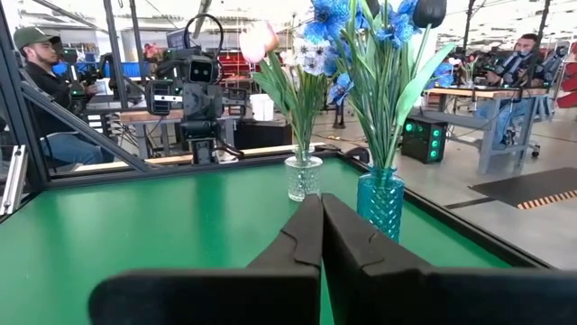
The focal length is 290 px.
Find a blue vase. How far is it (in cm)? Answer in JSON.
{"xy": [381, 186], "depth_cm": 33.8}
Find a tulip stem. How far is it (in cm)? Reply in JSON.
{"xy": [413, 72], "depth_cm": 30.8}
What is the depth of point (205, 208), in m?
0.544
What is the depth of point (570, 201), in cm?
237.0
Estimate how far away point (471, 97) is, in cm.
292.0
